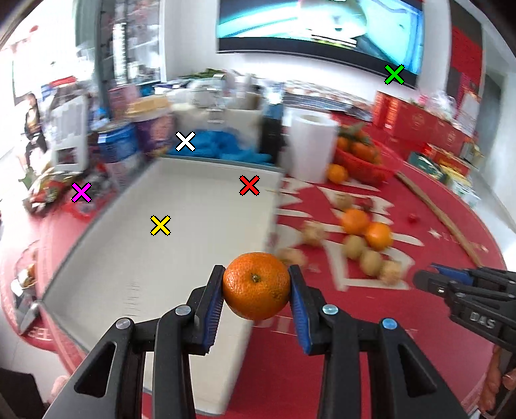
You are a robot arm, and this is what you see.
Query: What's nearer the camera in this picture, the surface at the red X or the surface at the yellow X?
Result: the surface at the yellow X
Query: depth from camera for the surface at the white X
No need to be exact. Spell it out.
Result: thirty-two centimetres
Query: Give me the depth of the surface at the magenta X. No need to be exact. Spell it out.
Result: twenty-five centimetres
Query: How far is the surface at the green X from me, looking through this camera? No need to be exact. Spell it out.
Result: one hundred twenty-four centimetres
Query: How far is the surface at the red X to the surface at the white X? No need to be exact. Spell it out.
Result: fourteen centimetres
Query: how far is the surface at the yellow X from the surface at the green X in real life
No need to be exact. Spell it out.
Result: two hundred nine centimetres
